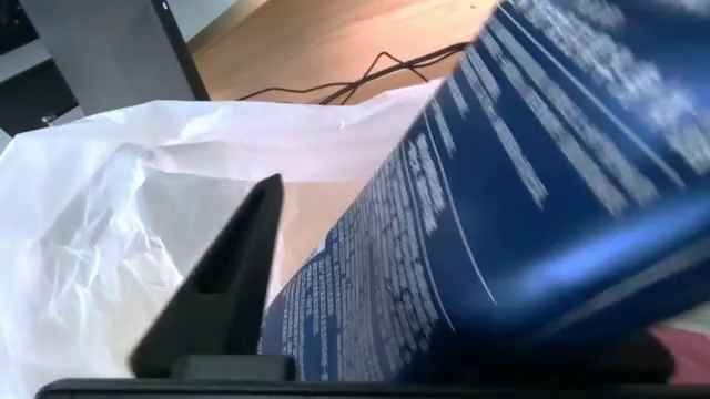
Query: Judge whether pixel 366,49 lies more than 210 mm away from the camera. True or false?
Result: True.
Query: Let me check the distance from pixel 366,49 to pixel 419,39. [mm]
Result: 76 mm.
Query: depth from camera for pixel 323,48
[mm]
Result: 501 mm.
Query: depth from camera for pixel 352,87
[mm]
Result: 510 mm.
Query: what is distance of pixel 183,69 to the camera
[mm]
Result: 327 mm.
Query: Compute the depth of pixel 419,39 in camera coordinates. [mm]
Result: 431 mm.
